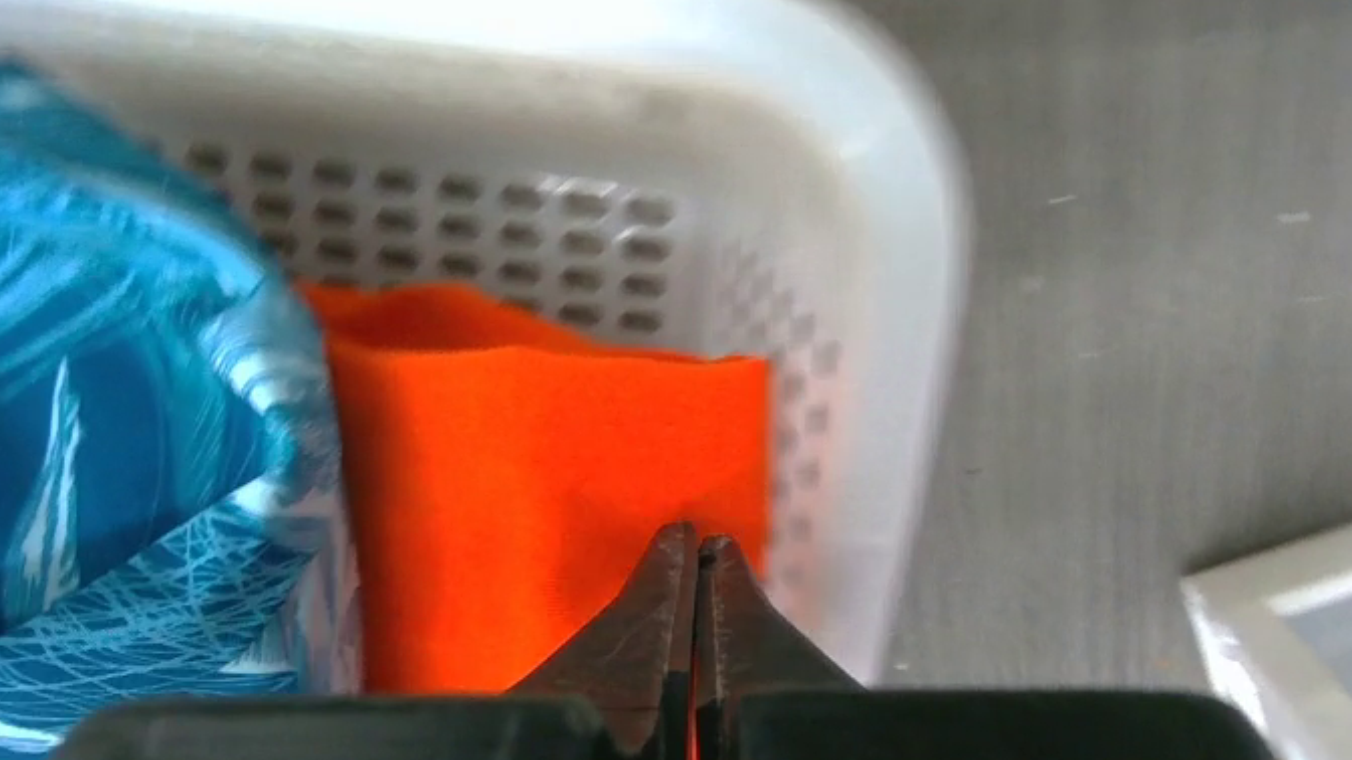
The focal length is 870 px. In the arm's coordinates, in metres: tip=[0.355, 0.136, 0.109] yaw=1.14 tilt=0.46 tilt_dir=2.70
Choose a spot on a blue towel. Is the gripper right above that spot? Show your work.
Blue towel: pixel (111, 541)
Spot straight below the gripper: (700, 369)
Gap right in the image ≈ -0.089 m
Gap up in the image ≈ 0.011 m, after correcting for the viewing angle (in raw pixels, the point is below the landing spot)
Image right, in the arm's axes = (cos(yaw), sin(yaw)) = (cos(1.14), sin(1.14)) = (0.418, 0.909)
Image up, in the arm's axes = (-sin(yaw), cos(yaw)) = (-0.909, 0.418)
Move = gap right * image right + gap up * image up = -0.089 * (0.418, 0.909) + 0.011 * (-0.909, 0.418) = (-0.047, -0.076) m
Target = tip + move = (0.355, 0.136) + (-0.047, -0.076) = (0.308, 0.060) m
Length of the move = sqrt((-0.047)^2 + (-0.076)^2) = 0.089 m
Lined up (within 0.02 m)? 0.089 >= 0.02, so no
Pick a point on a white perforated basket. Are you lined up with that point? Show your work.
White perforated basket: pixel (632, 139)
Spot straight below the gripper: (700, 369)
Gap right in the image ≈ -0.016 m
Gap up in the image ≈ 0.061 m
Image right, in the arm's axes = (cos(yaw), sin(yaw)) = (cos(1.14), sin(1.14)) = (0.418, 0.909)
Image up, in the arm's axes = (-sin(yaw), cos(yaw)) = (-0.909, 0.418)
Move = gap right * image right + gap up * image up = -0.016 * (0.418, 0.909) + 0.061 * (-0.909, 0.418) = (-0.062, 0.011) m
Target = tip + move = (0.355, 0.136) + (-0.062, 0.011) = (0.293, 0.147) m
Length of the move = sqrt((-0.062)^2 + 0.011^2) = 0.063 m
Lined up (within 0.02 m)? 0.063 >= 0.02, so no
